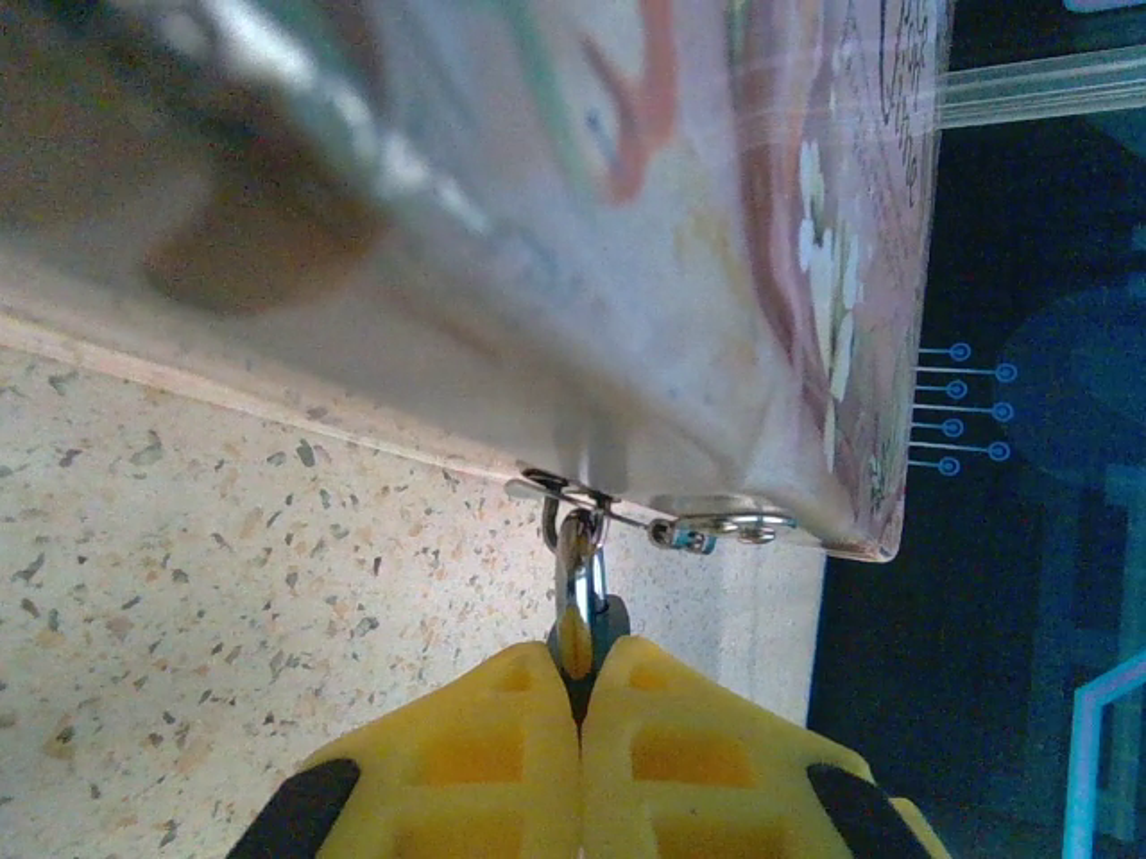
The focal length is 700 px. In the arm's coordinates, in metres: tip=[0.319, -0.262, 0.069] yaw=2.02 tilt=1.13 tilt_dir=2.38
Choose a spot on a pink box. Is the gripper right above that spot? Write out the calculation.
Pink box: pixel (752, 235)
Spot straight below the gripper: (286, 604)
Offset right in the picture ≈ 0.007 m
Offset up in the picture ≈ 0.059 m
Picture right, in the arm's axes = (cos(yaw), sin(yaw)) = (cos(2.02), sin(2.02)) = (-0.434, 0.901)
Picture up, in the arm's axes = (-sin(yaw), cos(yaw)) = (-0.901, -0.434)
Move = offset right * picture right + offset up * picture up = 0.007 * (-0.434, 0.901) + 0.059 * (-0.901, -0.434) = (-0.056, -0.019) m
Target = tip + move = (0.319, -0.262) + (-0.056, -0.019) = (0.263, -0.281) m
Length of the move = sqrt((-0.056)^2 + (-0.019)^2) = 0.059 m
Lined up (within 0.02 m)? 0.059 >= 0.02, so no
